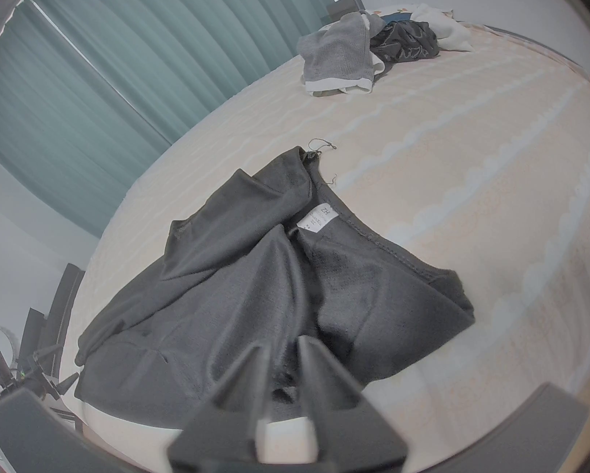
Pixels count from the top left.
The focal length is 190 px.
1. quick q: the spot at pixel (x=218, y=250) under 5 inches from the cam?
No
2. So how far away from us is the spot at pixel (x=166, y=265) in this picture (inches)? Roughly is fine. Spell it out.
Eight inches
3. Is the spot at pixel (x=223, y=129) or is the spot at pixel (x=434, y=375) the farther one from the camera?
The spot at pixel (x=223, y=129)
4. Of the spot at pixel (x=360, y=187) and the spot at pixel (x=428, y=316), which lies nearer to the camera?
The spot at pixel (x=428, y=316)
5. the depth at the spot at pixel (x=443, y=279) (inches)? Roughly is fine. Spell it out.
Three inches
